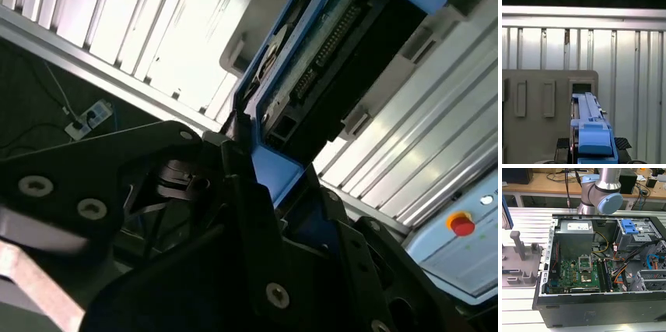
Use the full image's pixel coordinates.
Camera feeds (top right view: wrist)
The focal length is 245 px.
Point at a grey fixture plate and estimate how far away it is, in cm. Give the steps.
Location: (534, 115)
Endpoints: (534, 70), (534, 162)
Size in the image = 162 − 70 = 92 px
Real size ≈ 15.2 cm
Depth = focal length × real size / size in the image = 245 × 15.2 / 92 = 40.5 cm
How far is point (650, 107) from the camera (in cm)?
41.2
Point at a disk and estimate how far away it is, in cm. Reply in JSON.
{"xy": [591, 120], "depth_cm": 15.6}
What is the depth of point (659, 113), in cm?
41.5
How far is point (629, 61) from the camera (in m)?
0.414
